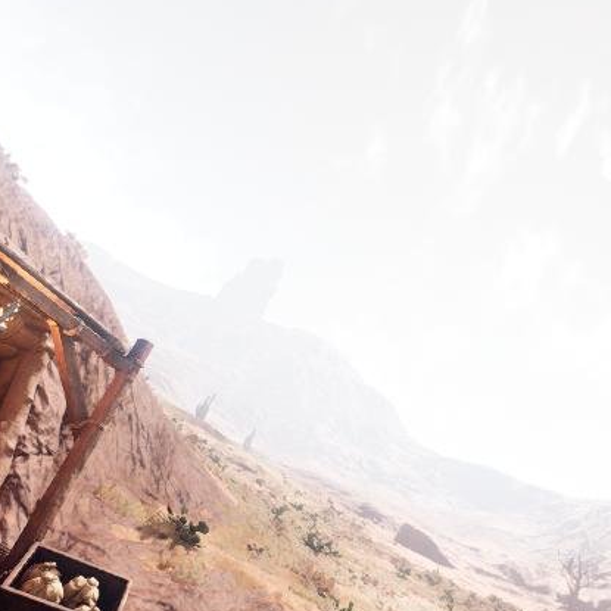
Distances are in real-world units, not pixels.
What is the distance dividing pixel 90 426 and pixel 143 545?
288cm

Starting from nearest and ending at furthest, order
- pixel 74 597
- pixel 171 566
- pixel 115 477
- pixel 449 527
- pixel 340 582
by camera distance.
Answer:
pixel 74 597 → pixel 171 566 → pixel 115 477 → pixel 340 582 → pixel 449 527

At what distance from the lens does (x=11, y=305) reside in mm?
6802

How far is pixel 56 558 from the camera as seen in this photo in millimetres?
7002

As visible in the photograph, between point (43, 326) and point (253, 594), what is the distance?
6126 millimetres

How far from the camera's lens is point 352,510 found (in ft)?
183

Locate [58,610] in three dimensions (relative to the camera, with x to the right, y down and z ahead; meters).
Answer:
(-3.15, 3.98, 6.08)

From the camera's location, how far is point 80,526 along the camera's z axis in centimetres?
882

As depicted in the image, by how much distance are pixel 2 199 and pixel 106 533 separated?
305 inches

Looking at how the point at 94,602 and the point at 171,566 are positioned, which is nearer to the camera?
the point at 94,602

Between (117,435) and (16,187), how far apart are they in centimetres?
644

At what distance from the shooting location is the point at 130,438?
11.7 meters

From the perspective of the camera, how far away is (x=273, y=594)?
27.7ft

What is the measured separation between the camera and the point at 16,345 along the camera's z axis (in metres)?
9.21

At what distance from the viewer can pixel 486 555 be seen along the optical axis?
190ft

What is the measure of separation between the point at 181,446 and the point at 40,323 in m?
6.28

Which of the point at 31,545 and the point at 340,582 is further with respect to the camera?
the point at 340,582

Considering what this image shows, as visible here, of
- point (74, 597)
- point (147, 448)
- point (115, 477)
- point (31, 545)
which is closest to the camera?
point (74, 597)

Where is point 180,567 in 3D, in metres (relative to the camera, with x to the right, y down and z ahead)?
(-2.25, 4.84, 8.43)

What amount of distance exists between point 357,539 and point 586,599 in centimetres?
3406

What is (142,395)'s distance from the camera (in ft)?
42.1

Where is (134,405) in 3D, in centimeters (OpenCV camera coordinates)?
(-422, 265, 1233)

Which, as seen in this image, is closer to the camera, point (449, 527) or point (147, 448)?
point (147, 448)
